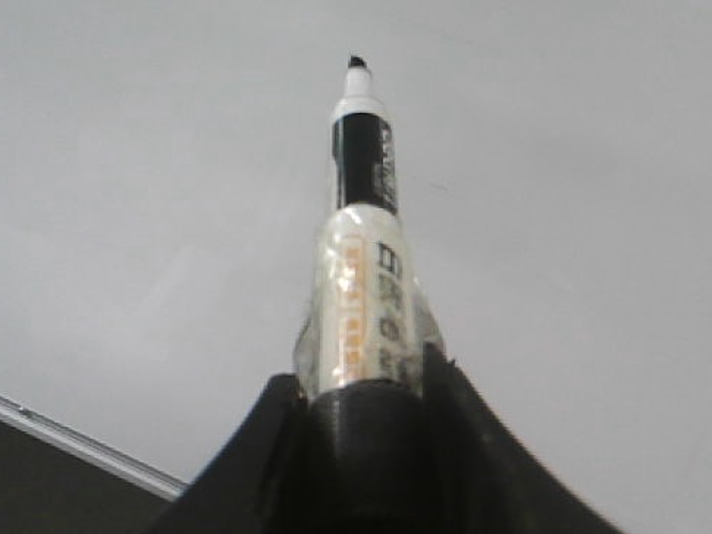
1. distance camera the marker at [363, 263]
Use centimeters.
12.0
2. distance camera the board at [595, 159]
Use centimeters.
30.8
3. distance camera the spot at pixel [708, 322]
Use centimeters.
32.2
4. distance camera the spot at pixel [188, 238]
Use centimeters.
38.2
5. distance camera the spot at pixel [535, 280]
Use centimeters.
33.7
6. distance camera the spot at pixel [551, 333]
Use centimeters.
34.5
